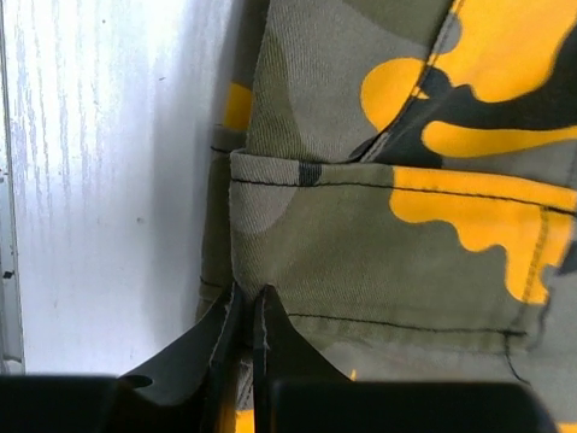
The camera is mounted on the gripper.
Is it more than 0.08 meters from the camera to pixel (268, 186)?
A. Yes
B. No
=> A
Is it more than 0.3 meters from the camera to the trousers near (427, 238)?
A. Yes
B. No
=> B
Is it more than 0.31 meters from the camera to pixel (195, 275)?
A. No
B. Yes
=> A
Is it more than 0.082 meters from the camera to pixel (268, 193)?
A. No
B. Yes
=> B
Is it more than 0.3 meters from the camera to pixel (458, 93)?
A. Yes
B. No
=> B
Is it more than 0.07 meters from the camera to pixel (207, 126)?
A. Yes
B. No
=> A
